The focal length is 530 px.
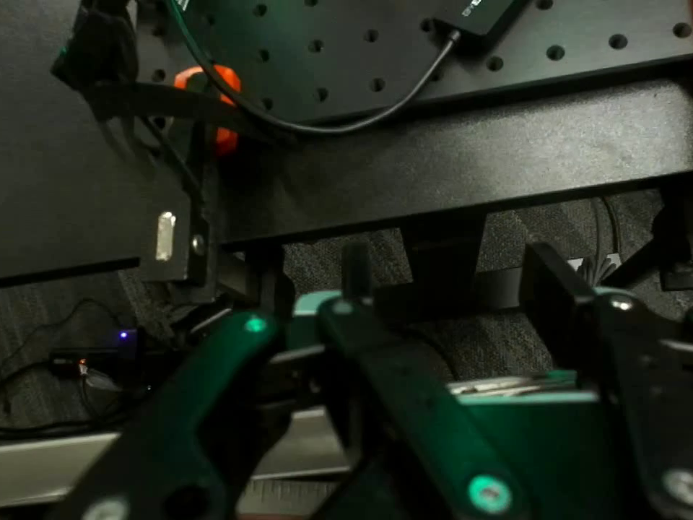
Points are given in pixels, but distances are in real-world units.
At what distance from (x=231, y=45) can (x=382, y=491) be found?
192 mm

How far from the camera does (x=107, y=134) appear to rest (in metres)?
0.228

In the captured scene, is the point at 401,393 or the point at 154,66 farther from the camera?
the point at 154,66

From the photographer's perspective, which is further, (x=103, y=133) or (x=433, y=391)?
(x=103, y=133)

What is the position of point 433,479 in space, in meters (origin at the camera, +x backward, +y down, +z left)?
(-0.068, 0.029, -0.011)

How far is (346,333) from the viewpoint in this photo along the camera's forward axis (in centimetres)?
10.6

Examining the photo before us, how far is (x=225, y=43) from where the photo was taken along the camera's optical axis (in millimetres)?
217

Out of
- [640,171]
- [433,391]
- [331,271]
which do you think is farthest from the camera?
[331,271]

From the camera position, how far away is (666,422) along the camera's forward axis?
0.248 feet

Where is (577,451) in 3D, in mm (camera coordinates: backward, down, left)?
(-80, 30, -36)

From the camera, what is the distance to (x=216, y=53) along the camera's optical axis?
217mm

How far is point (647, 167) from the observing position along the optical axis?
190 millimetres

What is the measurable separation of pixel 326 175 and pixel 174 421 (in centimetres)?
13.9

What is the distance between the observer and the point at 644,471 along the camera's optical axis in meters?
0.067

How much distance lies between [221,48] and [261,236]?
78 mm

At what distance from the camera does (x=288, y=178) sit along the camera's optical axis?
21.5 centimetres

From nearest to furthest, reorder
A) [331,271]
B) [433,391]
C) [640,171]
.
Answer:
[433,391] → [640,171] → [331,271]

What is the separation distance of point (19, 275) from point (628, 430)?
223 millimetres

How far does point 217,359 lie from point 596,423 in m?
0.069

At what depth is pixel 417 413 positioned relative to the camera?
80mm

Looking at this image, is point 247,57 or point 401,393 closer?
point 401,393

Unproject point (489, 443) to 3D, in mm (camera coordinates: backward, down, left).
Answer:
(-73, 26, -20)

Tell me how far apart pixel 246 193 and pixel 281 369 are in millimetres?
120
